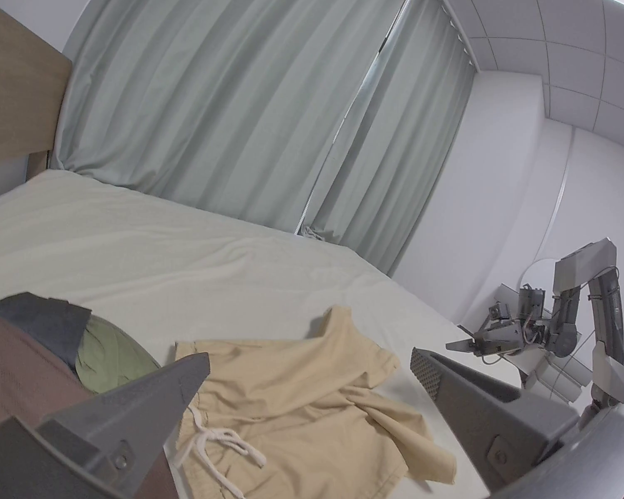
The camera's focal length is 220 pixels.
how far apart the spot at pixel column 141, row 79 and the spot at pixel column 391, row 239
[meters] 2.13 m
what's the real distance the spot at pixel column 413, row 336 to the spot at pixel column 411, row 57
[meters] 1.88 m
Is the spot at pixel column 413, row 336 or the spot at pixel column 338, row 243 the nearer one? the spot at pixel column 413, row 336
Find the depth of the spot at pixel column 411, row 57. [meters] 1.21 m
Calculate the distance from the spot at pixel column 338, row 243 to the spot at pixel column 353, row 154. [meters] 0.70 m
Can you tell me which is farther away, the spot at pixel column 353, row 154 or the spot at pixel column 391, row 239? the spot at pixel column 391, row 239
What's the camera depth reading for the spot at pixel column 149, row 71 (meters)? 0.62 m
